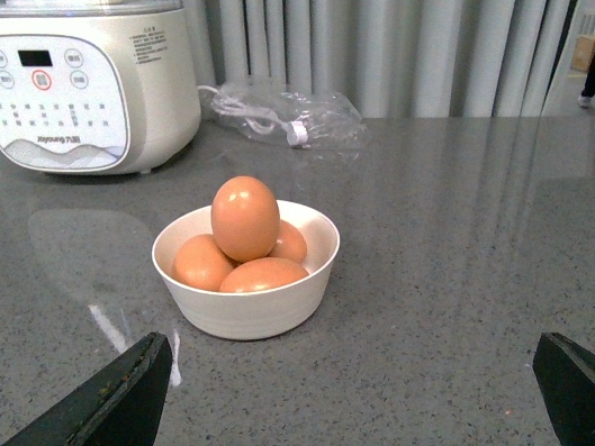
As the crow flies, the round white bowl located at x=252, y=308 to the egg located at x=245, y=218 is 2.1 inches.
The round white bowl located at x=252, y=308 lies at roughly 9.8 inches from the camera.
The camera sees the egg located at x=245, y=218 at a depth of 10.5 inches.
In camera coordinates, the surface at x=416, y=399 has a depth of 9.1 inches.
From the viewpoint of this photo, the surface at x=404, y=140 is 24.6 inches away.
Measured from the camera, the farther of the surface at x=523, y=302 and the surface at x=319, y=75 is the surface at x=319, y=75.
Relative to the camera, the surface at x=289, y=9 sits at a depth of 26.3 inches.
